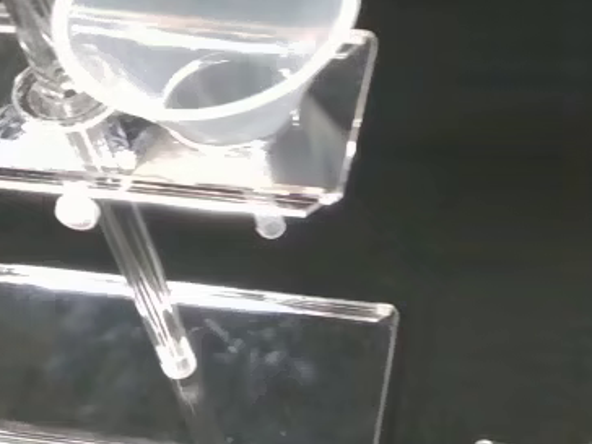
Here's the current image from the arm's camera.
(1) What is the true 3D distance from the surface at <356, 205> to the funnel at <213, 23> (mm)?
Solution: 209 mm
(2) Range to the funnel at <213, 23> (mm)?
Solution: 346 mm
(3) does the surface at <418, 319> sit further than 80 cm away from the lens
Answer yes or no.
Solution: No
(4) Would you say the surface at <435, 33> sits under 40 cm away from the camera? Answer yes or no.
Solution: No
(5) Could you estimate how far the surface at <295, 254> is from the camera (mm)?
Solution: 520 mm
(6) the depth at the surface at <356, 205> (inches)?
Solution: 21.1 in
